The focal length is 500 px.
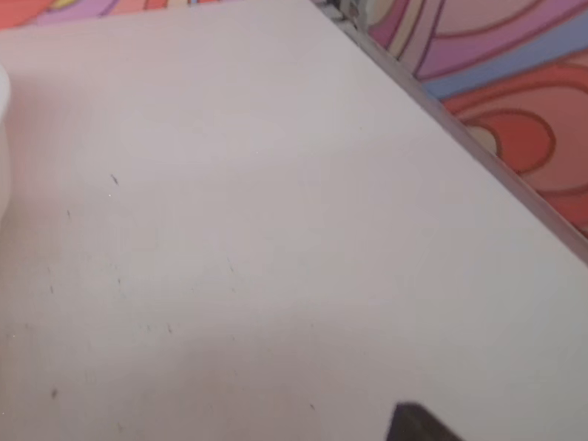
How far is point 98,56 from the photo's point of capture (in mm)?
331

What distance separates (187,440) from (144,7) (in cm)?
35.4

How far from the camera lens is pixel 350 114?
33.3 centimetres

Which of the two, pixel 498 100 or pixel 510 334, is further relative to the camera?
pixel 498 100

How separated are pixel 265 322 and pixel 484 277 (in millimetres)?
105

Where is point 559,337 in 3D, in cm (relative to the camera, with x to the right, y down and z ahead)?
(10.3, 4.2, 25.3)

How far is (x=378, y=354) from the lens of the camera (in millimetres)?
228

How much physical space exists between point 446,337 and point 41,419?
0.546 feet

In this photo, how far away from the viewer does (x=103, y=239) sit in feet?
0.759

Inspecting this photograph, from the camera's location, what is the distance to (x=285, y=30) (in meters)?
0.390

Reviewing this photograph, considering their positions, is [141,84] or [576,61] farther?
[576,61]

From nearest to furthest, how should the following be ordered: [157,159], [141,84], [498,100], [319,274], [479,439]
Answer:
[479,439] → [319,274] → [157,159] → [141,84] → [498,100]

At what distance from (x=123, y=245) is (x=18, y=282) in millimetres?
51

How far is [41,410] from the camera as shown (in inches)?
7.02

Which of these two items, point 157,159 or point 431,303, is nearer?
point 431,303

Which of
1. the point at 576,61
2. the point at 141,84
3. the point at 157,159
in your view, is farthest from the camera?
the point at 576,61

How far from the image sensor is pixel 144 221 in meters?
0.244

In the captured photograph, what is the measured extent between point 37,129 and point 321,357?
197mm

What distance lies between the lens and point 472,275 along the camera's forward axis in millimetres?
266

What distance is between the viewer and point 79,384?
18.8cm

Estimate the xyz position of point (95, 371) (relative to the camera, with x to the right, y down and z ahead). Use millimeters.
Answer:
(-79, 56, 192)

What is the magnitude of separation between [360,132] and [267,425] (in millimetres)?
179

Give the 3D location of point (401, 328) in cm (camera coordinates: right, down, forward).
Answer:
(4.1, 4.1, 23.9)
